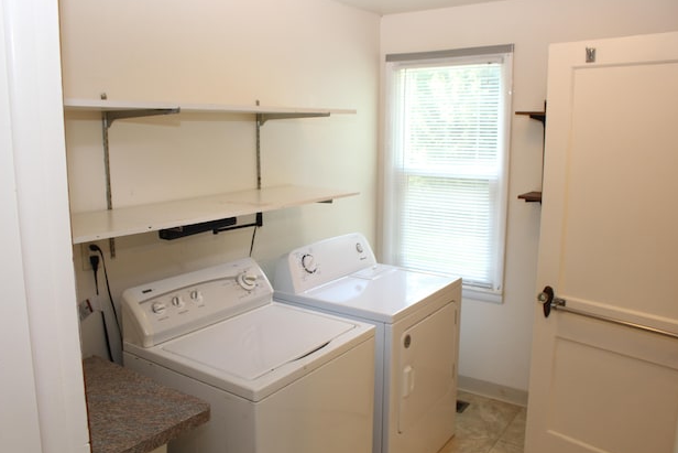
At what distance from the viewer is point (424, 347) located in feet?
8.48

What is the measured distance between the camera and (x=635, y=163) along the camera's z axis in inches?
88.1

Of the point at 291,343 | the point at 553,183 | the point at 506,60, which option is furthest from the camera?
the point at 506,60

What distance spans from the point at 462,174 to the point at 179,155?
1.71 meters

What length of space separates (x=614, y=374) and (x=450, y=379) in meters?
0.80

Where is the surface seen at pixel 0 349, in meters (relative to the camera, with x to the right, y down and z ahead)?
(-0.31, 0.11, 0.50)

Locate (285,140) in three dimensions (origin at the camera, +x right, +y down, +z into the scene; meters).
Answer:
(-0.27, -0.44, 2.85)

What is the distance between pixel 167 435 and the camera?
152 cm

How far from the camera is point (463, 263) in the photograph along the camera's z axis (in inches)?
134

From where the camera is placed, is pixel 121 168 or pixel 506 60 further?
pixel 506 60

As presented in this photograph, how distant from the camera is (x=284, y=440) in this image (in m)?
1.81

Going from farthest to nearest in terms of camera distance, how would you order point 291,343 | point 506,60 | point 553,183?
point 506,60 → point 553,183 → point 291,343

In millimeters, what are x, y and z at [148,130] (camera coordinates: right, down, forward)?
(-751, -377, 2186)

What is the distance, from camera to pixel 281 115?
8.83 feet

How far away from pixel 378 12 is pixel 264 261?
168 cm

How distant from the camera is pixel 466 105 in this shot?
3.23 metres

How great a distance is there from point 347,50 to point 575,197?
1529 mm

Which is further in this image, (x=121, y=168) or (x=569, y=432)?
(x=569, y=432)

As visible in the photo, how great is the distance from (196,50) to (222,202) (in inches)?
25.8

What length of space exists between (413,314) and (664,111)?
1.29 meters

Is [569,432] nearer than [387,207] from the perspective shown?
Yes

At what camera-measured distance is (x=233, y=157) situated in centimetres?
258

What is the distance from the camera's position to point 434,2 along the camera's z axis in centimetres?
309
